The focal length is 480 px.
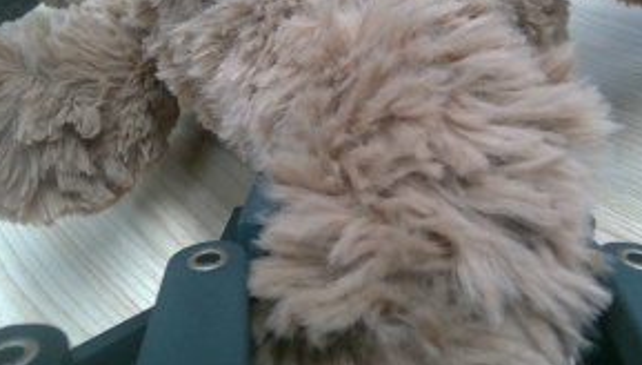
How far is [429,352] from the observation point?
0.200ft

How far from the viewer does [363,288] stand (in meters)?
0.064

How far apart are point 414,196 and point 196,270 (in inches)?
1.33

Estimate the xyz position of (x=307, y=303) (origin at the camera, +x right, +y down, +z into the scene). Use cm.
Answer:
(-0.2, 1.6, 6.5)

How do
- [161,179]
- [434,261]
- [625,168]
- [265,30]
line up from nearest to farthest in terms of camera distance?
[434,261] → [265,30] → [625,168] → [161,179]

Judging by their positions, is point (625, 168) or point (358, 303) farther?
point (625, 168)

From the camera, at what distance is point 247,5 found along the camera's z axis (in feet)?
0.285

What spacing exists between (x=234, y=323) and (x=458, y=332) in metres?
0.028

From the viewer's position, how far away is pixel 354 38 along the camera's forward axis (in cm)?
7.6

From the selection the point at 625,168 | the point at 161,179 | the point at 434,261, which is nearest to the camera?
the point at 434,261

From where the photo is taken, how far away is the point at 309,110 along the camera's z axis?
7.5cm

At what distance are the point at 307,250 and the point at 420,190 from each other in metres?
0.018

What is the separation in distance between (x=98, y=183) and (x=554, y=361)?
0.490 feet

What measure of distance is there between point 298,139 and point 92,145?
0.344ft

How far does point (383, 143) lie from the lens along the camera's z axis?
69 mm

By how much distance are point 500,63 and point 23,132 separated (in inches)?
5.06

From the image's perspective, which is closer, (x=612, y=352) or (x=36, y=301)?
(x=612, y=352)

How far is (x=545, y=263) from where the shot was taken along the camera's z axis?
0.063 m

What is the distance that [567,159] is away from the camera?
0.215 ft

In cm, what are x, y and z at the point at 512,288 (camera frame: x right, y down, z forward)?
(2.5, 1.4, 6.2)

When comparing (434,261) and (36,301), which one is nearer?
(434,261)

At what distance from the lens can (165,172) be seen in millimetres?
204

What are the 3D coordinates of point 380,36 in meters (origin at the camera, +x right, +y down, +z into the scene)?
(0.010, -0.023, 0.074)
